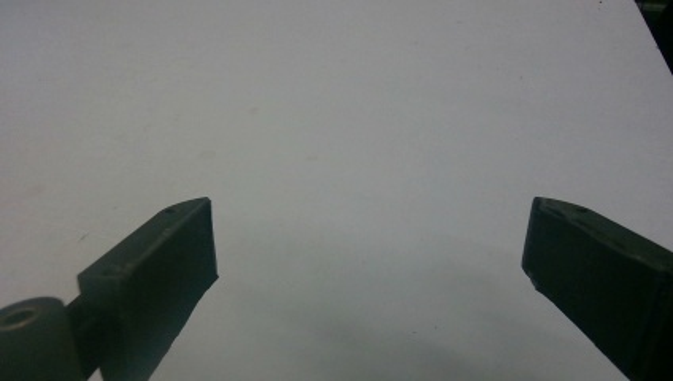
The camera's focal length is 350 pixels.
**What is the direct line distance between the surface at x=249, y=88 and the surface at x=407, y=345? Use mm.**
Approximately 161 mm.

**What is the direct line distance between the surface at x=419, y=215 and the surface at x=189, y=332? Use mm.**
Approximately 92 mm.

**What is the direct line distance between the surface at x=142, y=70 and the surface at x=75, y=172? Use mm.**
Approximately 90 mm.

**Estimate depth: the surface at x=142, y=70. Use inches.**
Approximately 8.7 in.

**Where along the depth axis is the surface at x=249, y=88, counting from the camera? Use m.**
Approximately 0.201 m.

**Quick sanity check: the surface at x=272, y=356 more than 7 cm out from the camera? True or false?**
True.

